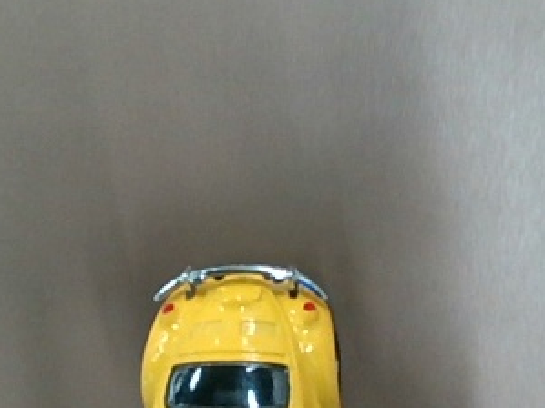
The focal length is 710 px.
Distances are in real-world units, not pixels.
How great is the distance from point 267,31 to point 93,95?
4.6 centimetres

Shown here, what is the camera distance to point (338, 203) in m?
0.173

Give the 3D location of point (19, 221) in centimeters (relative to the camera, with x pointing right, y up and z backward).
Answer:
(-6.6, -0.5, -18.4)

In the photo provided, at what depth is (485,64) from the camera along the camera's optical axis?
0.546 feet

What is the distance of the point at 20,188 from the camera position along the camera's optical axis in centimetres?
18.4

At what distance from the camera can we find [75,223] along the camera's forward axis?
0.598 ft

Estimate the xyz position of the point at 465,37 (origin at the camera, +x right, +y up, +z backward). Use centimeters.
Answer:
(4.5, 3.9, -16.7)

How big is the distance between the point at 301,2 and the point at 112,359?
0.102m

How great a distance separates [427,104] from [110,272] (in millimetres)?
90

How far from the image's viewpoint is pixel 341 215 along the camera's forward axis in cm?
17.3

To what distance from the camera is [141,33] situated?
177 millimetres

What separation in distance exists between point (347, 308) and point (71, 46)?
9.5cm

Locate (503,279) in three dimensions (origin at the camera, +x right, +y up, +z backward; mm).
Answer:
(56, -18, -169)

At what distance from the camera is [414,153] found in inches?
6.69

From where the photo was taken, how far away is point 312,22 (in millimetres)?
171

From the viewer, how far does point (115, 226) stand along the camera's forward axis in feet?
0.594

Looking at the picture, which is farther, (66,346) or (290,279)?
(66,346)

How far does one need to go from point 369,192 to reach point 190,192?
0.044 m

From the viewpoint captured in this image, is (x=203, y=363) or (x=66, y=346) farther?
(x=66, y=346)

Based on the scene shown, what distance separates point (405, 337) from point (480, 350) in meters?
0.018
